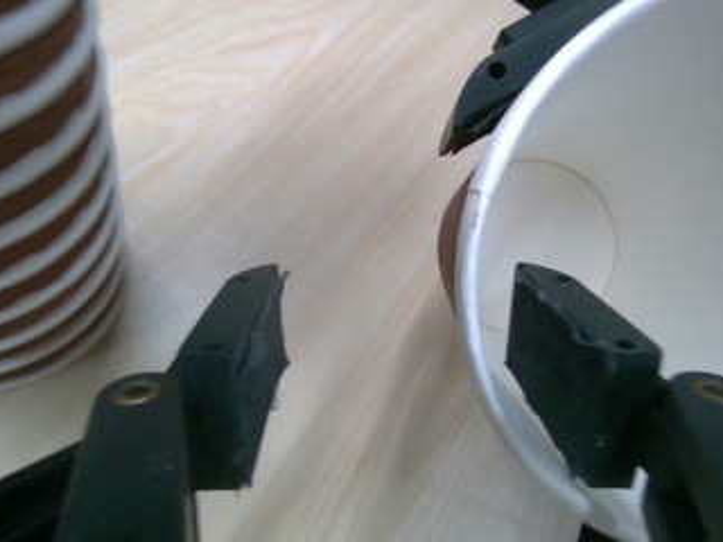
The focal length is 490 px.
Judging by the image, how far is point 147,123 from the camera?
219mm

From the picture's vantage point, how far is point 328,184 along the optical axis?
236 millimetres

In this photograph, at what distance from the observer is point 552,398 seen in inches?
3.33

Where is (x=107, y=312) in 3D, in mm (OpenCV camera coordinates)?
(-87, 14, 164)

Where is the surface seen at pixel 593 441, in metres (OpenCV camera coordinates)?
(0.034, 0.025, 0.073)

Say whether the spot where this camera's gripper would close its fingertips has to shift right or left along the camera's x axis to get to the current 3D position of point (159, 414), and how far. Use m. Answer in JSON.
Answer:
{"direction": "left", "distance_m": 0.033}

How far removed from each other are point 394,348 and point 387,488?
0.177 feet

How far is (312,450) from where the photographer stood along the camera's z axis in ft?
0.562

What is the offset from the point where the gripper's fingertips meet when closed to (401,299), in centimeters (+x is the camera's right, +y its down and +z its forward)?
(1.0, 0.5, 10.2)

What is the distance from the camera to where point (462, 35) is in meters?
0.348

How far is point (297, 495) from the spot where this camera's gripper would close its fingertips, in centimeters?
8.8

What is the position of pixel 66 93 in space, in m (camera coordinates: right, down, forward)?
(-0.057, -0.034, 0.092)

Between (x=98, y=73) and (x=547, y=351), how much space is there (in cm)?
10.9

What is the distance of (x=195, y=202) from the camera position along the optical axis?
0.206 meters

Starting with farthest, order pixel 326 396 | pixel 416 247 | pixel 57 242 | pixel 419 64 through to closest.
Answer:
pixel 419 64, pixel 416 247, pixel 326 396, pixel 57 242

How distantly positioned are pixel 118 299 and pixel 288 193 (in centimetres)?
8.8

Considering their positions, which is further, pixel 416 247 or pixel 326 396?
pixel 416 247

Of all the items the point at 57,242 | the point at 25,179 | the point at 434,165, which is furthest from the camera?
the point at 434,165

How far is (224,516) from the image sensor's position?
15.2cm

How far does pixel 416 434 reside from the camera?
7.35 inches

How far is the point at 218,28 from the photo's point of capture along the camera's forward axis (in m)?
0.267

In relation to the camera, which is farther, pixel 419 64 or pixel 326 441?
pixel 419 64

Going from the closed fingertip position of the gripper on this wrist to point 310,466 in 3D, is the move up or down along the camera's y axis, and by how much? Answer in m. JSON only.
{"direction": "down", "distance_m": 0.060}

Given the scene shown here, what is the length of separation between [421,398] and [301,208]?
0.098 metres

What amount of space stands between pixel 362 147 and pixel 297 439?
15.1 cm

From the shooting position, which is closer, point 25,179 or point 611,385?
point 611,385

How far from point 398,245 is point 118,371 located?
12.9 centimetres
